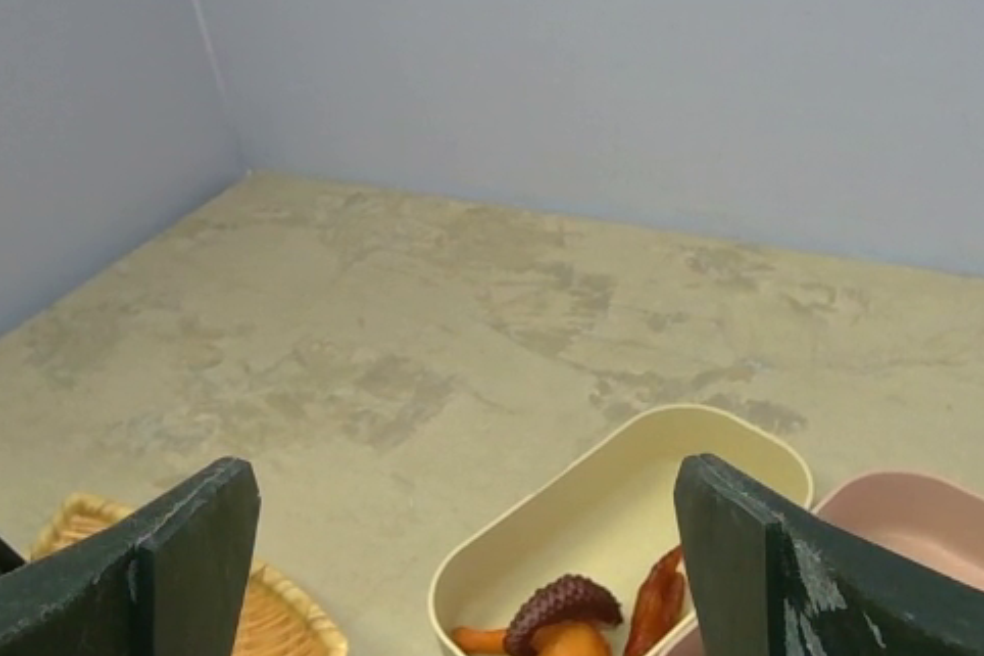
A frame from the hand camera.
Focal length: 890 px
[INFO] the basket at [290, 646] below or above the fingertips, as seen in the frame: below
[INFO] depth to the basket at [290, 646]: 38.4 centimetres
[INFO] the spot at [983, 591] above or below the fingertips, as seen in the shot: below
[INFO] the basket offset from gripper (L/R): left: 7.9 centimetres
